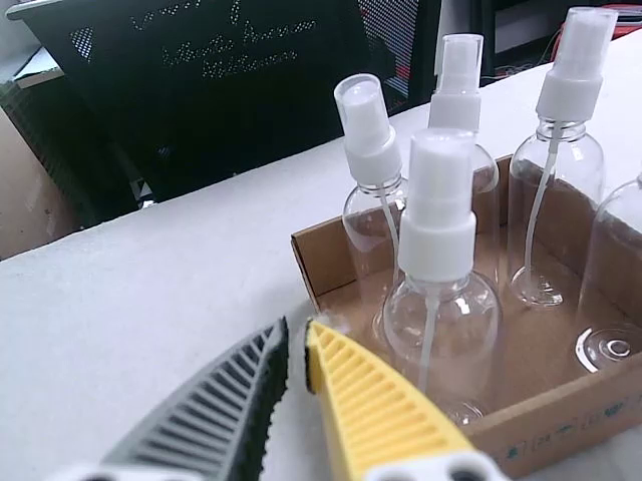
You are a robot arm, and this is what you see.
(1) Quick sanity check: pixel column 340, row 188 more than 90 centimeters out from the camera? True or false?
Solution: false
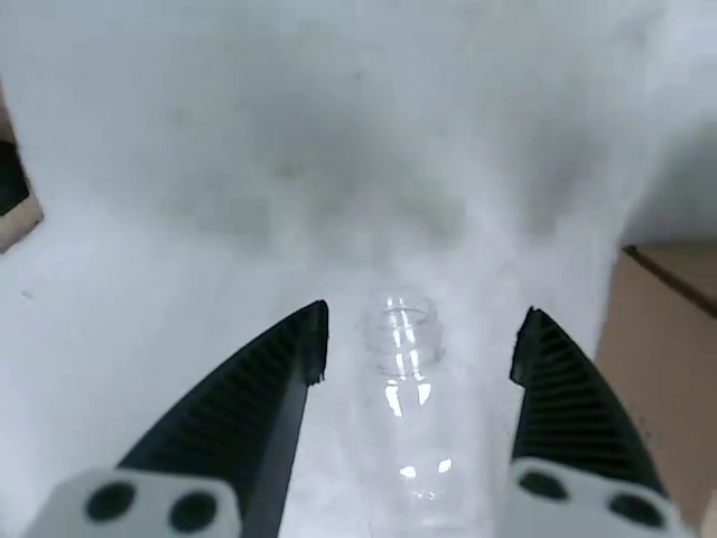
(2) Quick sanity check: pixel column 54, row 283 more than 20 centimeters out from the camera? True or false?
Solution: false
